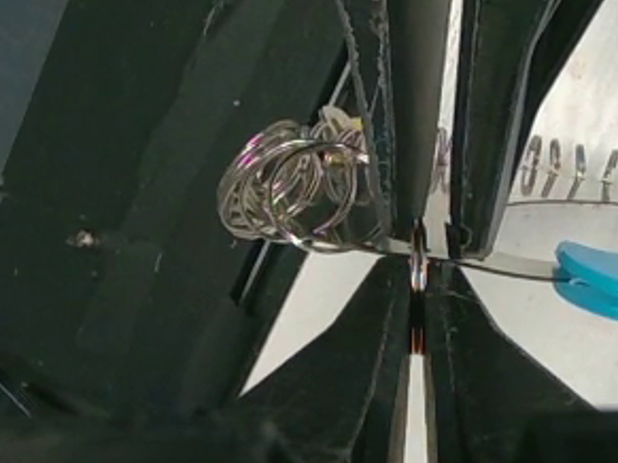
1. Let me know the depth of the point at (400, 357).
105 mm.
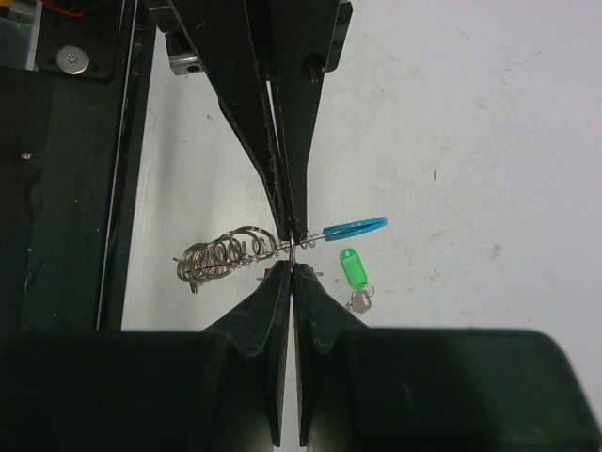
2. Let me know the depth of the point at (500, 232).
483 mm.
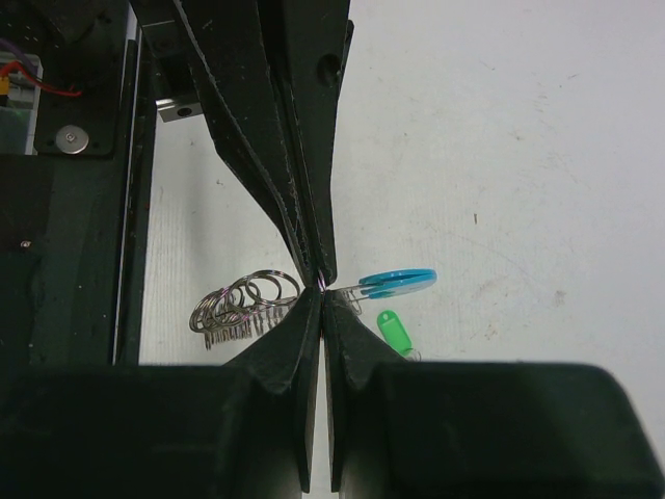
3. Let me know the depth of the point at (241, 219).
410 mm.
